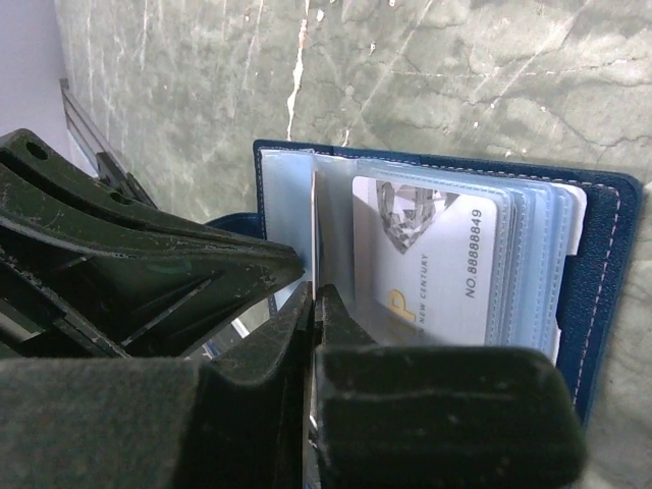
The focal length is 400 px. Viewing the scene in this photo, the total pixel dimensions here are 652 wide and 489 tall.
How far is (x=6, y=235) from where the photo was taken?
0.412ft

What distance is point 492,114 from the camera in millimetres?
109

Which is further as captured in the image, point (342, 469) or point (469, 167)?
point (469, 167)

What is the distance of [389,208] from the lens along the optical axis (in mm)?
130

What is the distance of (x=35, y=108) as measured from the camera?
561 millimetres

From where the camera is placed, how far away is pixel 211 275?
16.8 centimetres

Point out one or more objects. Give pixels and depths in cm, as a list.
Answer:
- white credit card (428,256): 12.2 cm

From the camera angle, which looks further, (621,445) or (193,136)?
(193,136)

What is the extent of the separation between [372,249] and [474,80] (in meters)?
0.06

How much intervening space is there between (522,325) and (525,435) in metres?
0.09

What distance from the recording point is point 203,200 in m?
0.28

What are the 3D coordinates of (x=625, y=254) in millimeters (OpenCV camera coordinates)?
(67, 3, 92)

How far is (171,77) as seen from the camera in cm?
26.9

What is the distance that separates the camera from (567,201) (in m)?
0.10

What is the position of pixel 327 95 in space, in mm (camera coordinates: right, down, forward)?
(-2, -58, 157)

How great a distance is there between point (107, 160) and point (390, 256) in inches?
16.65

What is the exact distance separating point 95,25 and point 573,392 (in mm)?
469

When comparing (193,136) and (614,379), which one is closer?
(614,379)
